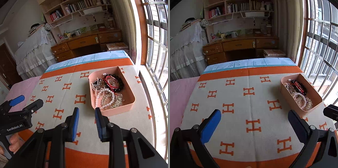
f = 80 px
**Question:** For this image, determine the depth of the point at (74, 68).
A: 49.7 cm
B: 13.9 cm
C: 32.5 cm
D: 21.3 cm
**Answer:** A

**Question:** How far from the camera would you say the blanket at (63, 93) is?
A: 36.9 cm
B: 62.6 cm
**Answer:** A

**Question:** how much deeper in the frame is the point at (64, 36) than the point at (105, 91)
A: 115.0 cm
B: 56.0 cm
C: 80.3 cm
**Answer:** A

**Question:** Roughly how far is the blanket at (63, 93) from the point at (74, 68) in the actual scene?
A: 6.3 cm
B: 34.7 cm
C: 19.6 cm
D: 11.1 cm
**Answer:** C

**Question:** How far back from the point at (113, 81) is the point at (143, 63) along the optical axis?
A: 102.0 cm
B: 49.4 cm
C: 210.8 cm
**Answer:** B

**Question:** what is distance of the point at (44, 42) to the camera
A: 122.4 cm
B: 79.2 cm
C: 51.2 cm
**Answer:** A

